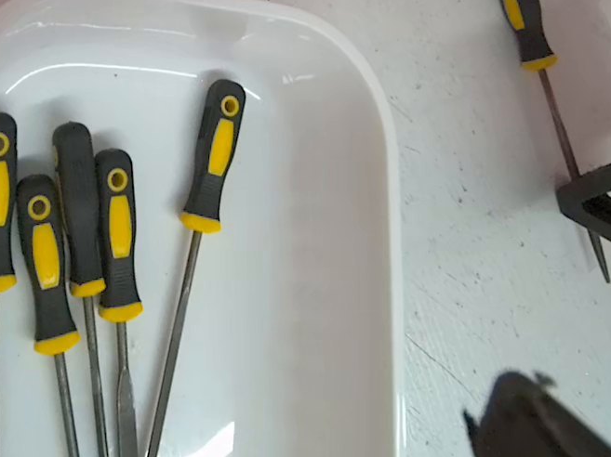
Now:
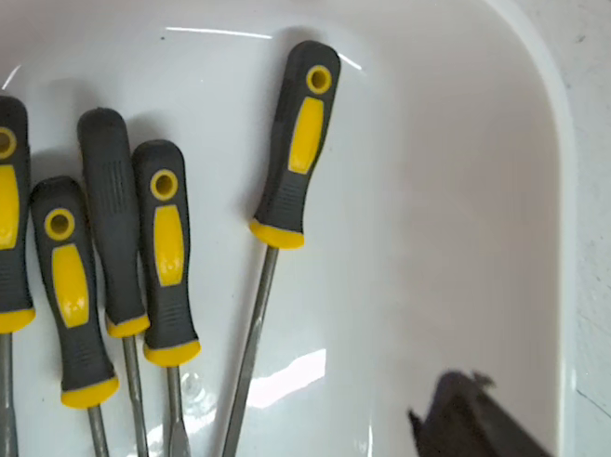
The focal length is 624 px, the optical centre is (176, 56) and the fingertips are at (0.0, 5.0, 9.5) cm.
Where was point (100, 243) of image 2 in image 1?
[69, 225]
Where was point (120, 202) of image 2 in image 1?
[84, 193]
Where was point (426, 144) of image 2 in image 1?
[307, 156]
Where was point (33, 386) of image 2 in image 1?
[12, 341]
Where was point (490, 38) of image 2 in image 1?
[346, 78]
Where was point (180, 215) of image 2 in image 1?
[129, 203]
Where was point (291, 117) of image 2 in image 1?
[210, 134]
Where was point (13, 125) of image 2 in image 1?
[7, 132]
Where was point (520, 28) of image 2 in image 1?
[363, 70]
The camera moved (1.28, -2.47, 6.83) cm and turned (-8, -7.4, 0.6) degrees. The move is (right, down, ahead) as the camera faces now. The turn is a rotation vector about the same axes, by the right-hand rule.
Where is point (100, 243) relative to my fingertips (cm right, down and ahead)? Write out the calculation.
Same point in image 1: (69, 225)
Lens distortion: small
With the camera's turn undone = (69, 225) rotated by (8, 7.4, -0.6) degrees = (154, 133)
Shift in y = 133 - 243 = -110 px
Pixels from centre = 133 - 56 = 77 px
Depth = (focal length × move down - pixels from centre × move ahead) / shift = (624 × (-2.47) - 77 × 6.83) / (-110) = (-1541.28 - 525.91) / (-110) = -2067.19 / (-110) = 18.8 cm
Right of the camera ≈ -2.3 cm
Down from the camera ≈ 5.3 cm
Offset = (right, down, depth) - fingertips = (-2.3, 5.3, 18.8) - (0.0, 5.0, 9.5) = (-2.3, 0.3, 9.3) cm
Between the fingers? no
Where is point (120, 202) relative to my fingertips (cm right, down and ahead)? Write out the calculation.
Same point in image 1: (84, 193)
Lens distortion: small
With the camera's turn undone = (84, 193) rotated by (8, 7.4, -0.6) degrees = (167, 103)
Shift in y = 103 - 202 = -99 px
Pixels from centre = 103 - 56 = 47 px
Depth = (focal length × move down - pixels from centre × move ahead) / shift = (624 × (-2.47) - 47 × 6.83) / (-99) = (-1541.28 - 321.01) / (-99) = -1862.29 / (-99) = 18.8 cm
Right of the camera ≈ -1.7 cm
Down from the camera ≈ 4.1 cm
Offset = (right, down, depth) - fingertips = (-1.7, 4.1, 18.8) - (0.0, 5.0, 9.5) = (-1.7, -0.9, 9.3) cm
Between the fingers? no
